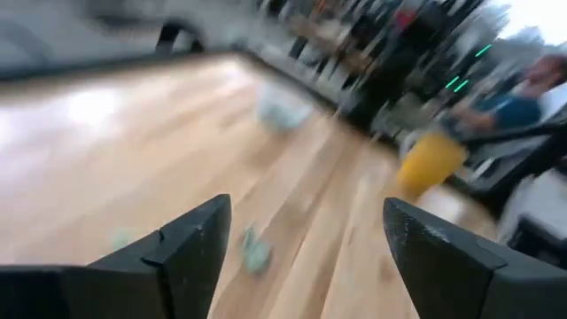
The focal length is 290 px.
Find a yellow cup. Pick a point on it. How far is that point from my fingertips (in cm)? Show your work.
Where the fingertips would meet: at (312, 212), depth ≈ 11.0 cm
Yellow cup: at (438, 155), depth ≈ 51.8 cm
Ahead = object depth - fingertip depth = 51.8 - 11.0 = 40.8 cm
Right of the fingertips ≈ 26.6 cm
Down from the fingertips ≈ -3.2 cm
Distance = √(ahead² + right² + down²) = √(40.8² + 26.6² + (-3.2)²) = 48.8 cm
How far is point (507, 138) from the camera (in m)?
0.595
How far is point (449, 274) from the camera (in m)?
0.074
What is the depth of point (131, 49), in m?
0.490
